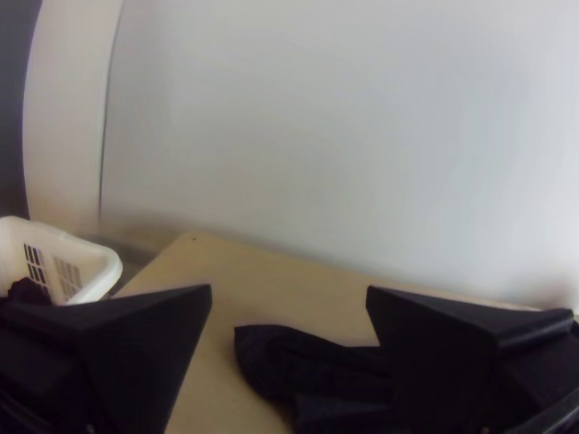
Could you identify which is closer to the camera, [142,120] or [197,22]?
[197,22]

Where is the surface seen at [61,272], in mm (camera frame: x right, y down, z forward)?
(-378, 91, 338)

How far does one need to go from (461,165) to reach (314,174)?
0.295m

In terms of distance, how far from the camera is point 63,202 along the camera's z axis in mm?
696

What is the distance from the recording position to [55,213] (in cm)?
72.6

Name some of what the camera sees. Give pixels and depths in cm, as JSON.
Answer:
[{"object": "shirt", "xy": [311, 362], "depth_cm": 23.9}]

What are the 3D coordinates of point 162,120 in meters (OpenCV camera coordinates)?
(-0.279, -0.214, 0.537)

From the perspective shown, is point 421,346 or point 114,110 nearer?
point 421,346

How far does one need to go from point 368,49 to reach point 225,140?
327 millimetres

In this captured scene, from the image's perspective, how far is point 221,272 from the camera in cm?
37.1

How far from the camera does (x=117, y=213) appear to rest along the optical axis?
0.650 metres

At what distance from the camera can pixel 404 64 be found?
0.420 meters

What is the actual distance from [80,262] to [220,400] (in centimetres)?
29.3

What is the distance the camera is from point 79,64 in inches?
20.72

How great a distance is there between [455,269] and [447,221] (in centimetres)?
12.2

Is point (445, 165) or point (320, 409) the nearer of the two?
point (320, 409)

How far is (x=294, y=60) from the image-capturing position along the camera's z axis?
0.454m

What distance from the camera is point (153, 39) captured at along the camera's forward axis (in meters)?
0.476
